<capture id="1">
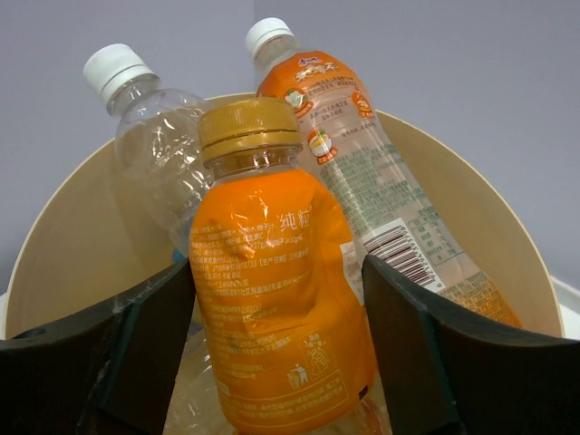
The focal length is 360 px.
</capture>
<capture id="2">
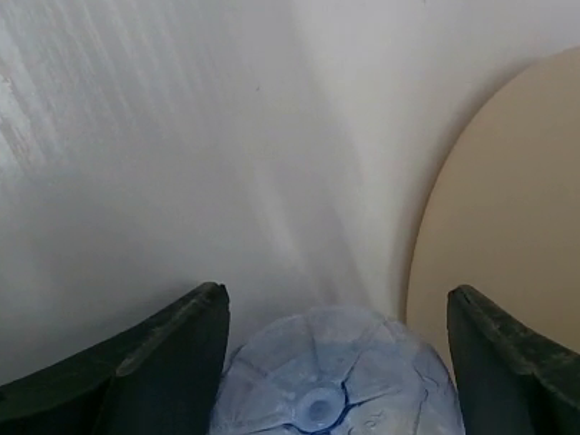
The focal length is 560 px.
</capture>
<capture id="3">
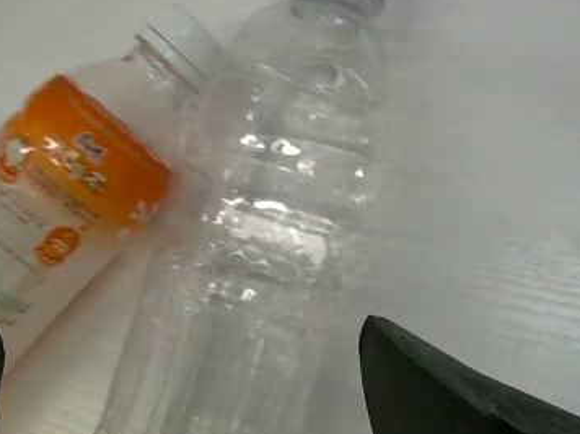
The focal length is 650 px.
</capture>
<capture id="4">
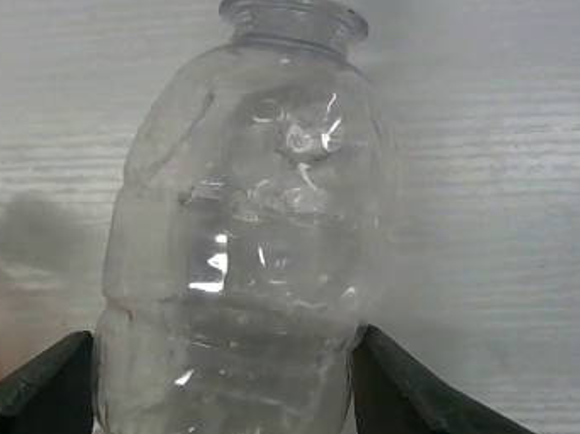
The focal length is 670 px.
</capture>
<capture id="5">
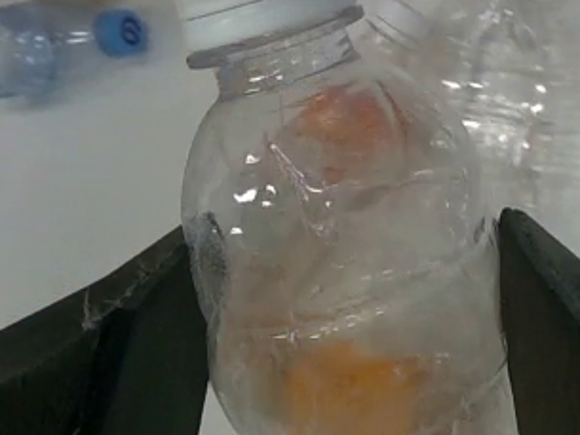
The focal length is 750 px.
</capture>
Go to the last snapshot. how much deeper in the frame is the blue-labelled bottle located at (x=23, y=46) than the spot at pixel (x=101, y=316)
About 430 mm.
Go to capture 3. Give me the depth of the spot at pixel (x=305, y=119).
About 219 mm.
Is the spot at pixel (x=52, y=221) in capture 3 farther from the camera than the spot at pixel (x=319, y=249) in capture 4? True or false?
True.
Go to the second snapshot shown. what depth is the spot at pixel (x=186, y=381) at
About 121 mm.
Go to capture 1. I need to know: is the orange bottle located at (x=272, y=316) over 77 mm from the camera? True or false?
True.
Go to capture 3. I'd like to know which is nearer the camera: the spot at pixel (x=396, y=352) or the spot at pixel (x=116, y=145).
The spot at pixel (x=396, y=352).
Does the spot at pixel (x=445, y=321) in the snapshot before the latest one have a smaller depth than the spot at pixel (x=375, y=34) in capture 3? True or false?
True.
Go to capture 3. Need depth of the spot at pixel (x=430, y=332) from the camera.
About 227 mm.
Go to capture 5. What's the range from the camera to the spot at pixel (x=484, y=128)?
About 378 mm.
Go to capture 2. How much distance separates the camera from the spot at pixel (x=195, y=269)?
About 154 mm.
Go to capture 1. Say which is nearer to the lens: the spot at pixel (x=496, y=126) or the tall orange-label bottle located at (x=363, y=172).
The tall orange-label bottle located at (x=363, y=172).
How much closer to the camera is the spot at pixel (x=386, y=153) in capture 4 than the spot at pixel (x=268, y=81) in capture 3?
51 mm.
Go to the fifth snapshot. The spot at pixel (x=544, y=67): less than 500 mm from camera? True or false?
True.
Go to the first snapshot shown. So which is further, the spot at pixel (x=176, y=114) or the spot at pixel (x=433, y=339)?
The spot at pixel (x=176, y=114).
